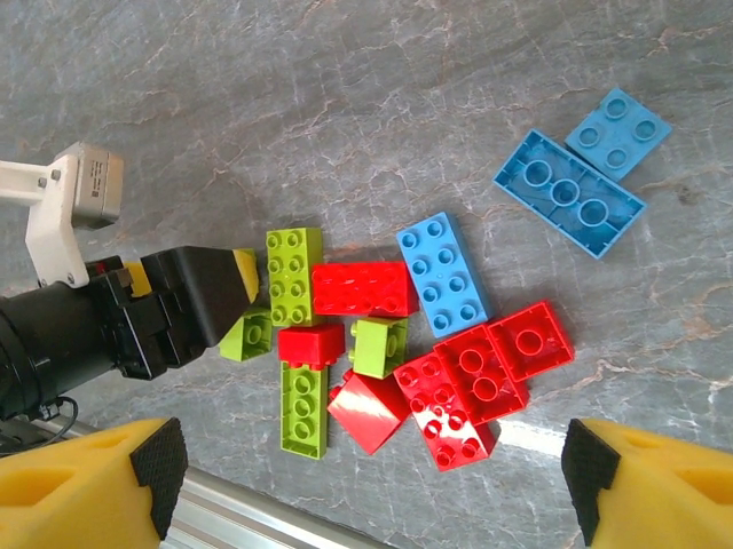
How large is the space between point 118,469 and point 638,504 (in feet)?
0.27

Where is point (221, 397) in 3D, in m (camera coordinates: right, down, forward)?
(-0.117, 0.100, 0.350)

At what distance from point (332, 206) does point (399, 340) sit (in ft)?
0.32

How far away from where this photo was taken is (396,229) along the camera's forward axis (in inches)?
10.86

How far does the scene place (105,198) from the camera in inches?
9.65

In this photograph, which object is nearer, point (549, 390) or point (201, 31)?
point (549, 390)

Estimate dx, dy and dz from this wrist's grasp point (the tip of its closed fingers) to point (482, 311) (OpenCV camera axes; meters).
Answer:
(0.058, -0.014, 0.142)

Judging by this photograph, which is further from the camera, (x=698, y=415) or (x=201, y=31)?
(x=201, y=31)

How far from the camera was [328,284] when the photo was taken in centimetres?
27.9

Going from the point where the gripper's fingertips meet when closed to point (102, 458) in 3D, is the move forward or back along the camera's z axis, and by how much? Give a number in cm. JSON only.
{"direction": "back", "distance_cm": 2.2}

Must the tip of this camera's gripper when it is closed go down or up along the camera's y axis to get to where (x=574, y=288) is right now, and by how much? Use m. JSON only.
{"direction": "up", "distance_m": 0.026}

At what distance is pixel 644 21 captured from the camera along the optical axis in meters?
0.21

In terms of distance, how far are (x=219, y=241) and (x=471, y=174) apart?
0.645 ft

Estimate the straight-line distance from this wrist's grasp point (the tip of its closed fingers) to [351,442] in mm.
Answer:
222

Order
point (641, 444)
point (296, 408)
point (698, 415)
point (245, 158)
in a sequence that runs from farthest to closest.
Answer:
point (245, 158), point (296, 408), point (698, 415), point (641, 444)

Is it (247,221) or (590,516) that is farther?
(247,221)

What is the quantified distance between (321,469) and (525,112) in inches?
10.36

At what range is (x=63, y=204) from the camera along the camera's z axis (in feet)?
0.74

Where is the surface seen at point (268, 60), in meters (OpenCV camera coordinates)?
(-0.072, -0.148, 0.312)

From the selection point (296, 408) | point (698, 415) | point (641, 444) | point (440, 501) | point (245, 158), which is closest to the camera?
point (641, 444)

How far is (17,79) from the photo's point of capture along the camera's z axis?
453 mm

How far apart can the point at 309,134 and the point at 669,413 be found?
261 millimetres

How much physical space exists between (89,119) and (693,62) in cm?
45.4

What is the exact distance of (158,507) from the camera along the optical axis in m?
0.08

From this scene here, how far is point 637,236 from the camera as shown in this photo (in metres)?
0.22

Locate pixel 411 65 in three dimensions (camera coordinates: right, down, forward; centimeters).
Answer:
(2.4, -12.2, 26.6)

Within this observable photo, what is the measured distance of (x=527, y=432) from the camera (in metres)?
0.25
